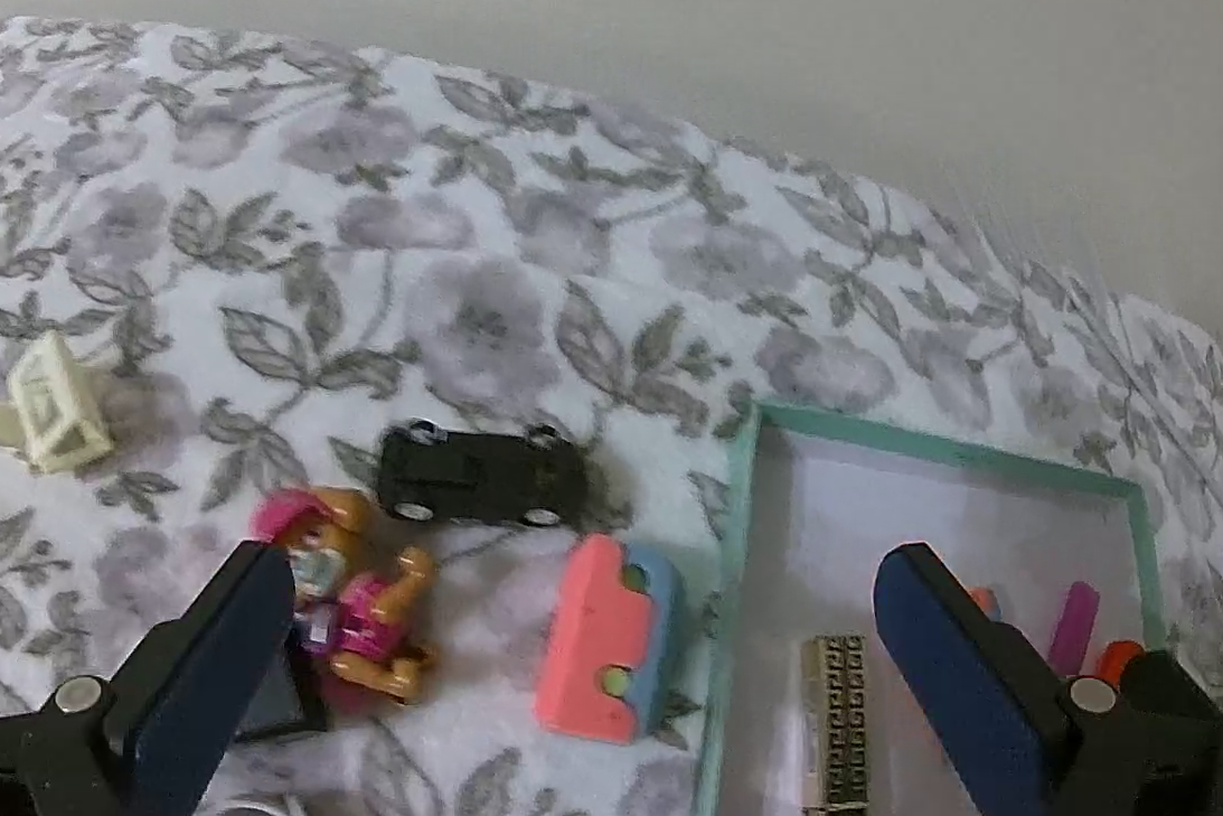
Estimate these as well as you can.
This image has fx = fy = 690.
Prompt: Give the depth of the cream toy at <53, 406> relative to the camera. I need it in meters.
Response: 0.21 m

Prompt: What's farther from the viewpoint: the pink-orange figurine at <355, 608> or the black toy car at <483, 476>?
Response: the black toy car

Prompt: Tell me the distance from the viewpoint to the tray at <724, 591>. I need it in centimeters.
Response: 23 cm

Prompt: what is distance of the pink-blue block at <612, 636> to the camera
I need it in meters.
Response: 0.21 m

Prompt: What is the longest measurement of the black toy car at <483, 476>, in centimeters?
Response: 8 cm

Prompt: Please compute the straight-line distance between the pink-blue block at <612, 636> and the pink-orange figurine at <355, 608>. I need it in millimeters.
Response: 83 mm

